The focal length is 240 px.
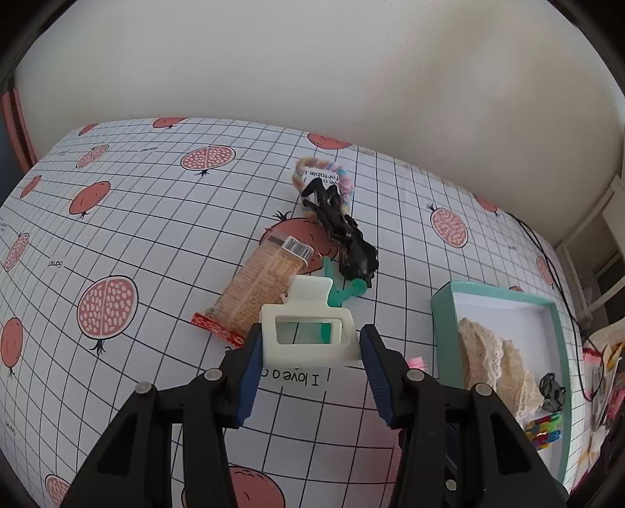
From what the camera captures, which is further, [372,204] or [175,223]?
[372,204]

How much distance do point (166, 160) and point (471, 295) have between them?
1.262ft

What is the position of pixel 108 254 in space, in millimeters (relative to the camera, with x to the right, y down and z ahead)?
(-192, -13, 167)

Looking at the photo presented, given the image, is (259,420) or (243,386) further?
(259,420)

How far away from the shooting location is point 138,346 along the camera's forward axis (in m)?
0.14

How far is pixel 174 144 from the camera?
269 mm

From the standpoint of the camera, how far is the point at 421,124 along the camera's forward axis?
30.8 cm

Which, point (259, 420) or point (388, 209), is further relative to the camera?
point (388, 209)

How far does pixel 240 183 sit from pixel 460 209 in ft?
0.98

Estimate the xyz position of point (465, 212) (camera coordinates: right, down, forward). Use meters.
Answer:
(0.226, -0.082, 0.294)

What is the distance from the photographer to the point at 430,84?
24.9 centimetres

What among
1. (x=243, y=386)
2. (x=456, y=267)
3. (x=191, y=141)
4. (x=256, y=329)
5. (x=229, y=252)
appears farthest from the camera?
(x=191, y=141)

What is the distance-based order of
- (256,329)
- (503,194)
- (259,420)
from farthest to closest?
(503,194)
(259,420)
(256,329)

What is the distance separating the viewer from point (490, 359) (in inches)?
4.48

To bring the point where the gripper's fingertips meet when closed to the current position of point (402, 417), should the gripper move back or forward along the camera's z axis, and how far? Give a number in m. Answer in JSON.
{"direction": "back", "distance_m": 0.071}

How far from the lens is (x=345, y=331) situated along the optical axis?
0.391 ft

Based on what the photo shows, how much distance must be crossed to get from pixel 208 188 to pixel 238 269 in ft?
0.36

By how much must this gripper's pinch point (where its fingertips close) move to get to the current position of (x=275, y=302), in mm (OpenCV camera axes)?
(-23, -13, 20)

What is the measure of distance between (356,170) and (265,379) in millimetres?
262

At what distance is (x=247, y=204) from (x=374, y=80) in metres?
0.28

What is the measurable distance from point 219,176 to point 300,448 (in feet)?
0.88

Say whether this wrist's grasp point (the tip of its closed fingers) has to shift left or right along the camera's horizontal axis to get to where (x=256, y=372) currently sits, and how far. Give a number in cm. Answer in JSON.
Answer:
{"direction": "left", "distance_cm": 2.2}

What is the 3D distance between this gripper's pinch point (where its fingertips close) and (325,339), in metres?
0.03

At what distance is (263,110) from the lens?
337mm

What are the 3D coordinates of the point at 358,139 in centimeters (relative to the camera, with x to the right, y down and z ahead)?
(8.0, -21.7, 35.5)

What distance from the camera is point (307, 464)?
0.12 metres

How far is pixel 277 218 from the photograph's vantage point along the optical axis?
0.22 metres
